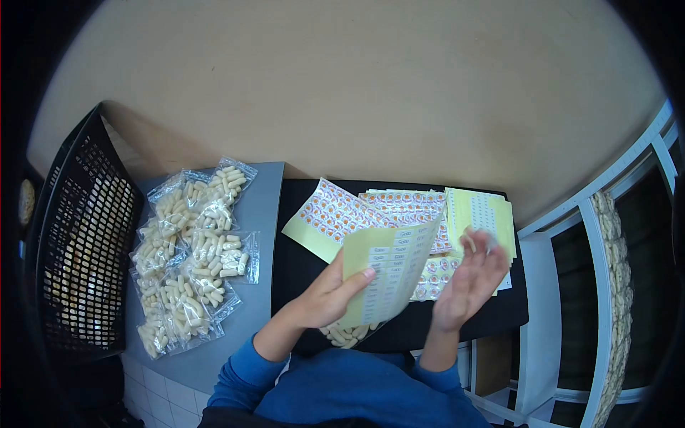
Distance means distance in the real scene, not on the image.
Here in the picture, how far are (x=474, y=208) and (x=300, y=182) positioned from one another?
439 millimetres

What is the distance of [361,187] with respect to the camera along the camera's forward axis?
1.614 ft

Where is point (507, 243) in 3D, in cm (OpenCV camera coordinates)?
(41.4, 5.0, 48.9)

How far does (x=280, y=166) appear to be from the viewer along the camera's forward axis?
17.36 inches

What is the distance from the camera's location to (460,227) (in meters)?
0.49

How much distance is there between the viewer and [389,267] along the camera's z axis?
0.741ft

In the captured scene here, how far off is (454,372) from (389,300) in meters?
0.18

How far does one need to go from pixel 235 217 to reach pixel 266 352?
269mm

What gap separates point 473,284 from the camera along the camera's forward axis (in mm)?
213

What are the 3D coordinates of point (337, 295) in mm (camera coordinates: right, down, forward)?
(-16, 66, 200)

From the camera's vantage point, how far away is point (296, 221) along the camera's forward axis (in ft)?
1.54

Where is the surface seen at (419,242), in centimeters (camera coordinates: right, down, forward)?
(6.7, 1.8, 21.9)

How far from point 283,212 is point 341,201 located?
0.437 ft

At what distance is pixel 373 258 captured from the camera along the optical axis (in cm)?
21.4

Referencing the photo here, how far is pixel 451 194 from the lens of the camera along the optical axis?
50.9 centimetres

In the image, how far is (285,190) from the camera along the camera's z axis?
1.594 feet
